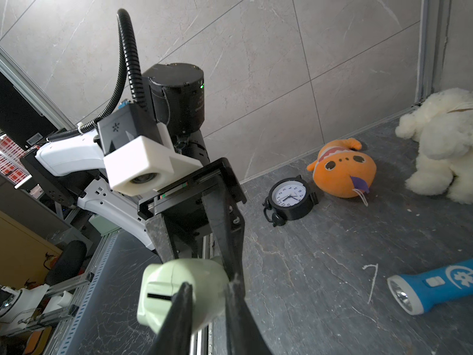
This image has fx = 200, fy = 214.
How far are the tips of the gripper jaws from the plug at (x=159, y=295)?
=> 3.0 centimetres.
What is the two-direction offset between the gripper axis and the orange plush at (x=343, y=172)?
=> 27.3 centimetres right / 8.8 centimetres down.
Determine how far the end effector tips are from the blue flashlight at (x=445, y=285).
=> 37.5 centimetres.
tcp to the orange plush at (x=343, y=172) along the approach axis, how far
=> 31.5 centimetres.
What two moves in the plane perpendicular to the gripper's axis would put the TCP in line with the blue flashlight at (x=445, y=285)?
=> 31.8 centimetres right / 15.7 centimetres down.
